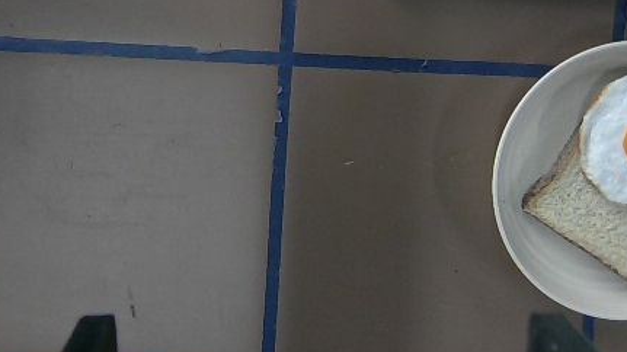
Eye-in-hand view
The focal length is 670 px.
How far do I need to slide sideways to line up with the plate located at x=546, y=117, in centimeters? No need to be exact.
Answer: right by 19 cm
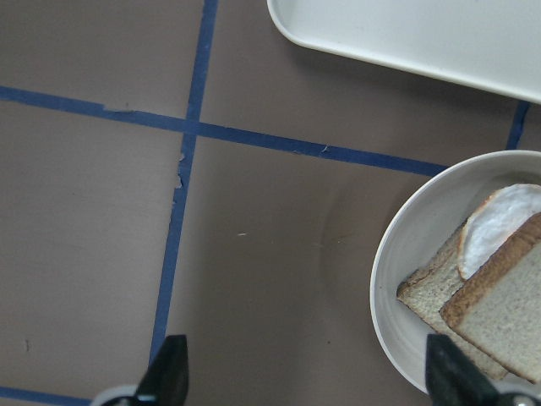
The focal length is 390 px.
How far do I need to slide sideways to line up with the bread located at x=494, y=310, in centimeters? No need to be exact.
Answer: right by 14 cm
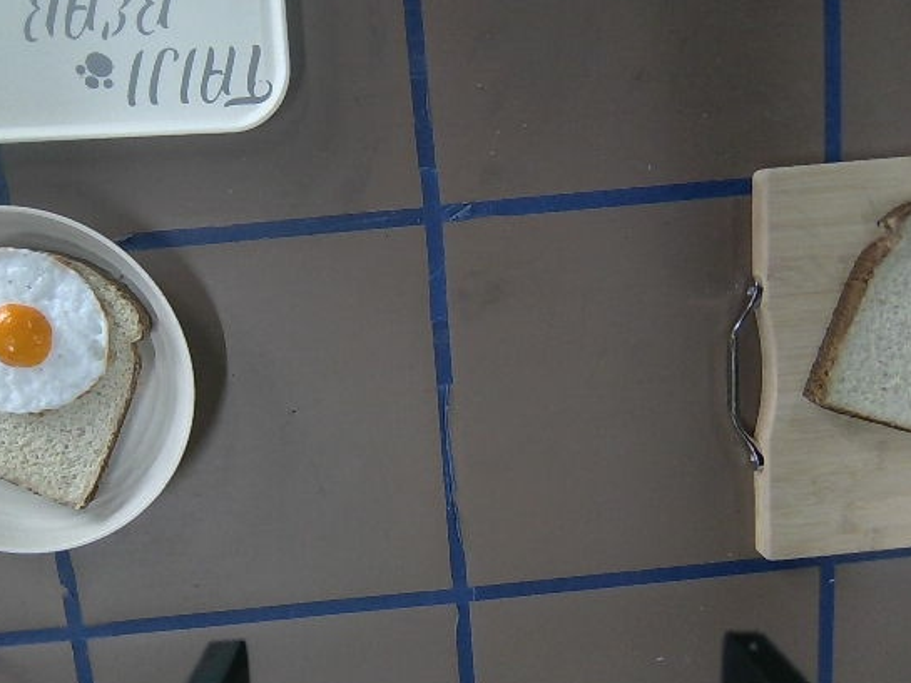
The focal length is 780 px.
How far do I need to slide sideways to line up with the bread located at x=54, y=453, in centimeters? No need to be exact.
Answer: left by 23 cm
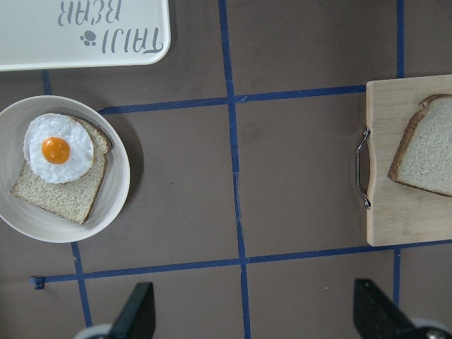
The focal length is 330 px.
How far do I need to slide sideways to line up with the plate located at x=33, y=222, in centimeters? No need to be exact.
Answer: left by 28 cm
